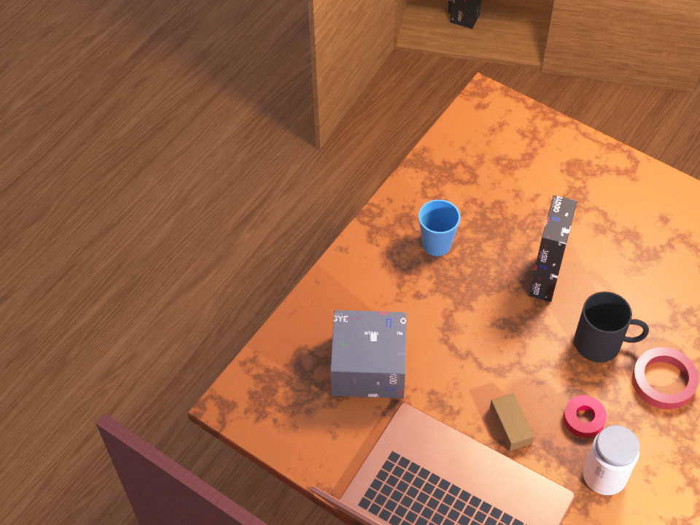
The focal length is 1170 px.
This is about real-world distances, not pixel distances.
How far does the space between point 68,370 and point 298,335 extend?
1.015 meters

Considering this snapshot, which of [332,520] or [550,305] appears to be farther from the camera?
[332,520]

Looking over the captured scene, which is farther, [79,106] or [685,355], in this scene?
[79,106]

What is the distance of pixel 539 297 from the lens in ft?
6.930

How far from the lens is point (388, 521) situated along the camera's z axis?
1874 mm

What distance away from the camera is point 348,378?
195.9 cm

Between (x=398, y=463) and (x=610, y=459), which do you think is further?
(x=398, y=463)

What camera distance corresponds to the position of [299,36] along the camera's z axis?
11.516ft

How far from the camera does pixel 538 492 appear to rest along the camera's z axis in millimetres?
1899

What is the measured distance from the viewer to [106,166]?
10.629 ft

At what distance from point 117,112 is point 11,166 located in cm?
33.5

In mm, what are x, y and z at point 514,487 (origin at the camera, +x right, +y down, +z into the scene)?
(269, 367, 1904)

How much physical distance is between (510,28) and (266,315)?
1209 mm

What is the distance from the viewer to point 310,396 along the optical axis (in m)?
2.014

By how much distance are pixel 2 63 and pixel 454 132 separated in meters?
1.706

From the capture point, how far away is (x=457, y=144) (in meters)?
2.322

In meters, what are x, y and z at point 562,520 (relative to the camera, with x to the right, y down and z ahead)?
(0.342, 0.414, 1.874)

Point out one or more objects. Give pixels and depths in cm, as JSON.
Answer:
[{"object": "jar", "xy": [611, 459], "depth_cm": 180.8}]
